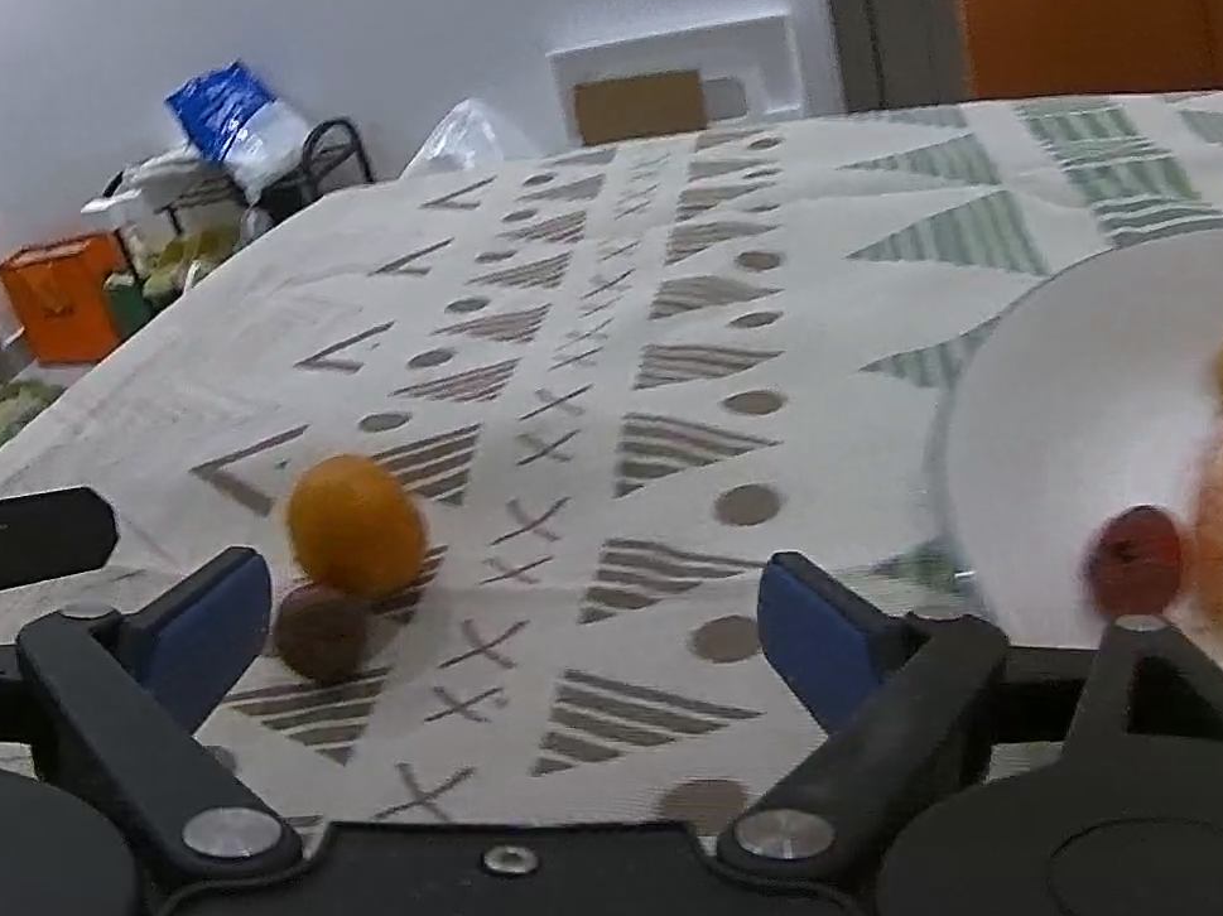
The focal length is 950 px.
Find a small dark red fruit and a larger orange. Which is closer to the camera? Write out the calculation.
Small dark red fruit: at (1140, 549), depth ≈ 16.0 cm
Larger orange: at (355, 526), depth ≈ 24.1 cm
Depths: 16.0 < 24.1
Closer: small dark red fruit
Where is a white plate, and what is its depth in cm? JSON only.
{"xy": [1084, 411], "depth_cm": 20.9}
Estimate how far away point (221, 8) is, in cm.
191.9
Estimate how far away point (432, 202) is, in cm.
53.9
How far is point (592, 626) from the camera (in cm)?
22.7
